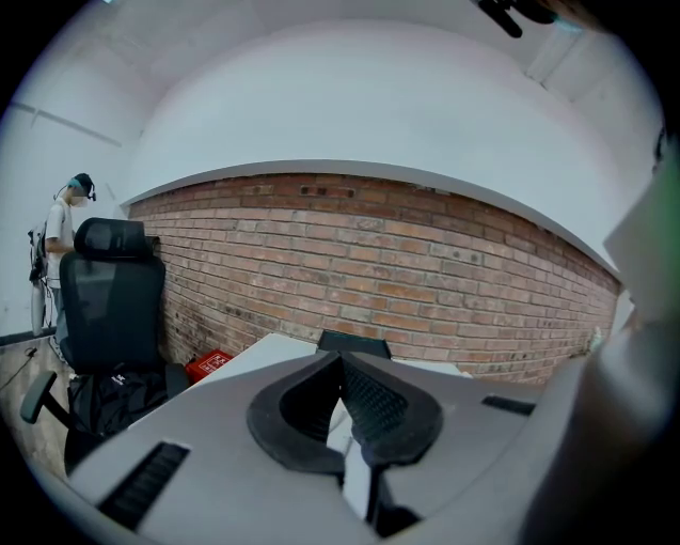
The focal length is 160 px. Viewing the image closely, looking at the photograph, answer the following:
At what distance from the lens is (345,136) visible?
45.7cm

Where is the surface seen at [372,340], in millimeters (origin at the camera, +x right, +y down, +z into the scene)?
(123, 260, 585)

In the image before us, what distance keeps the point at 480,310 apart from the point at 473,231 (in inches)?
12.88

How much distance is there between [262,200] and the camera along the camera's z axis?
2.166 ft

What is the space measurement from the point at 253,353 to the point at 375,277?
51.4cm

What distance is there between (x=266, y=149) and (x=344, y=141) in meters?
0.30

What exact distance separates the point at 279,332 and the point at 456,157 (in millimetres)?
965

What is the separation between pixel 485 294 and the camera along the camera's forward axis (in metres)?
0.53

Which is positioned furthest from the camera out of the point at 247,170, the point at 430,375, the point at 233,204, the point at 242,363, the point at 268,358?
the point at 233,204

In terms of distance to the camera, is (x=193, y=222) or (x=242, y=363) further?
(x=193, y=222)

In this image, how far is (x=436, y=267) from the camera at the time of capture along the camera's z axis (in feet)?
1.84

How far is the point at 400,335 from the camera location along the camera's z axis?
58.5cm

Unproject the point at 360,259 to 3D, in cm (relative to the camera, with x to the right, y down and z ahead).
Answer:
(7.7, -5.1, 60.3)

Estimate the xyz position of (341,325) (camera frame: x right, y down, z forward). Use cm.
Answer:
(0.4, 20.9, 61.8)

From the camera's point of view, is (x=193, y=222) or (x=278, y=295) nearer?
(x=278, y=295)

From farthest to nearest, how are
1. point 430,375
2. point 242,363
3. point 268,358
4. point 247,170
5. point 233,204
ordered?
point 233,204, point 247,170, point 268,358, point 242,363, point 430,375

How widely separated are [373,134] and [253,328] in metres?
0.93

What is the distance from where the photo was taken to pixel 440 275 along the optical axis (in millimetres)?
560

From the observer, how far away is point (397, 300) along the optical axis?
0.58 m

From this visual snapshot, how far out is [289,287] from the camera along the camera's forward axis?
0.65 meters

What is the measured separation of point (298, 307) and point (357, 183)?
55.8cm

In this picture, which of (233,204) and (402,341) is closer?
(402,341)

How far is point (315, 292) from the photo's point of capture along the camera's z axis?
63.1 centimetres
